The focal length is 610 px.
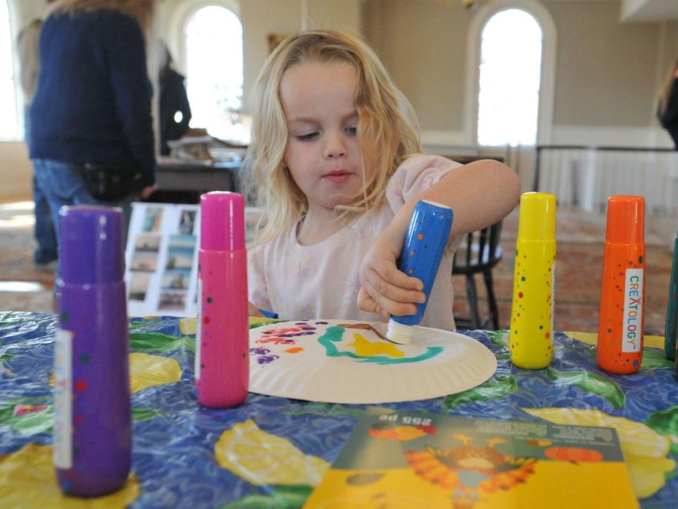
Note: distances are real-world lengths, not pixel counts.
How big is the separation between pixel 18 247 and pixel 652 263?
3890mm

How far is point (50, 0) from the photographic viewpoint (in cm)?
171

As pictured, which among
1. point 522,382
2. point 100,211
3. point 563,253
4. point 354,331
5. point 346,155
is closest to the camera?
point 100,211

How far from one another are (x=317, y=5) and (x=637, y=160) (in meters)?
4.02

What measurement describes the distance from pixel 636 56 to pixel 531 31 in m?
1.25

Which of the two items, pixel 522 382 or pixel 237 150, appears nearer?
pixel 522 382

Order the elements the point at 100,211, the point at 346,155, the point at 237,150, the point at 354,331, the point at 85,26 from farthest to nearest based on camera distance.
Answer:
the point at 237,150
the point at 85,26
the point at 346,155
the point at 354,331
the point at 100,211

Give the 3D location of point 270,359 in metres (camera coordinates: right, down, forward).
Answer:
(-0.06, 0.10, 0.56)

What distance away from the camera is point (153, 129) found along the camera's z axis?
1717mm

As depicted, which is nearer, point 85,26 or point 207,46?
point 85,26

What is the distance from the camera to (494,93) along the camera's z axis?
24.9 ft

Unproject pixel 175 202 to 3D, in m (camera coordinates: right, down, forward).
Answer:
(-0.78, -0.25, 2.93)

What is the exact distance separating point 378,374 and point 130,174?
141 cm

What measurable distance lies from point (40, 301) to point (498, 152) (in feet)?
19.7

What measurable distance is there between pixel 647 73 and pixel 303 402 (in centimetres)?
804

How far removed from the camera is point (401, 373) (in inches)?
20.5

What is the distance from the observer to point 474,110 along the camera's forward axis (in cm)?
753

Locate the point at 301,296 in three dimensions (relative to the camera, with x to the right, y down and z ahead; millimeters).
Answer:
(-65, 72, 1052)

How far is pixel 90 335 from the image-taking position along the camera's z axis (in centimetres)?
32

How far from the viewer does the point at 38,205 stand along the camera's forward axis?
3386 mm

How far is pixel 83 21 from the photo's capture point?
5.14 feet

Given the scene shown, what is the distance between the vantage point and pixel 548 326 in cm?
55

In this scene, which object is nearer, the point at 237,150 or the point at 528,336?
the point at 528,336
